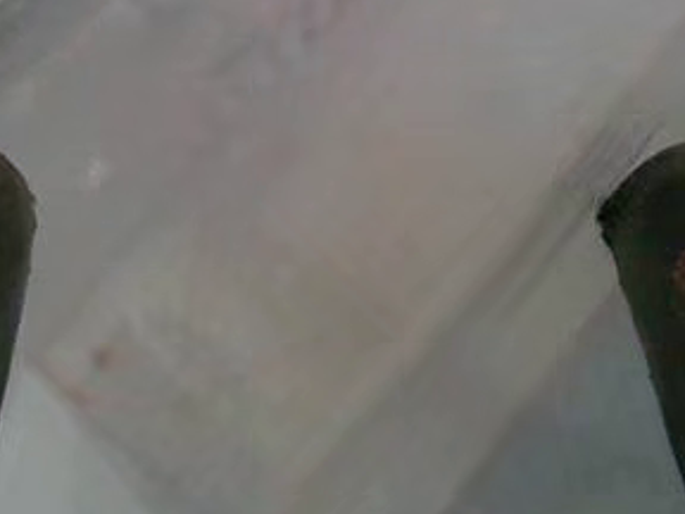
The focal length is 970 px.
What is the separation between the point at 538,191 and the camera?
0.105 meters

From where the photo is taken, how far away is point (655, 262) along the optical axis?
0.094 m

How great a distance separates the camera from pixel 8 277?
0.303ft

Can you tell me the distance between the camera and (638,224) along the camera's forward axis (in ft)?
0.323

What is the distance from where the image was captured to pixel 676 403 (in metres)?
0.093
